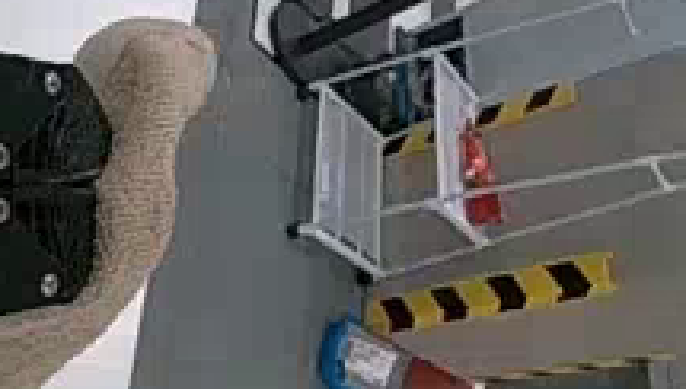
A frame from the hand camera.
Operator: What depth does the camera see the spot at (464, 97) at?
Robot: Approximately 2221 mm.
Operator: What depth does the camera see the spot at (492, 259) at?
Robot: Approximately 2096 mm.
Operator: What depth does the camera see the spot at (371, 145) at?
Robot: Approximately 2482 mm.
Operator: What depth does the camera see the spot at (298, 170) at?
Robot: Approximately 2209 mm.
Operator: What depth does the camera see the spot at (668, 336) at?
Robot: Approximately 2221 mm.
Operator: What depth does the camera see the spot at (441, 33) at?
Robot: Approximately 2753 mm.
